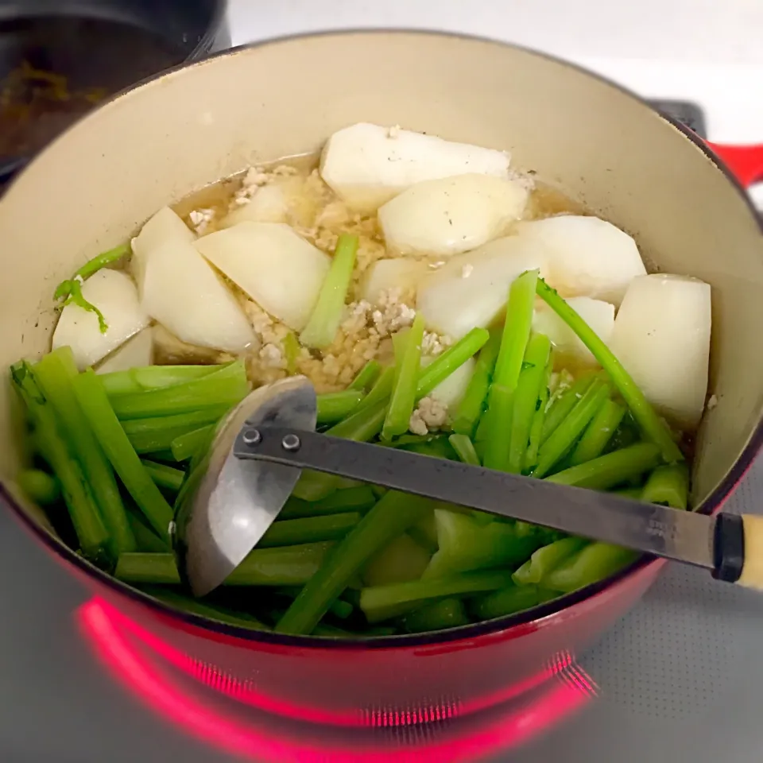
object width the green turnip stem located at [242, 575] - 1.0 cm
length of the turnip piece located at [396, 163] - 6.9 cm
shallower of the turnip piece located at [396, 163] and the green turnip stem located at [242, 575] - the green turnip stem
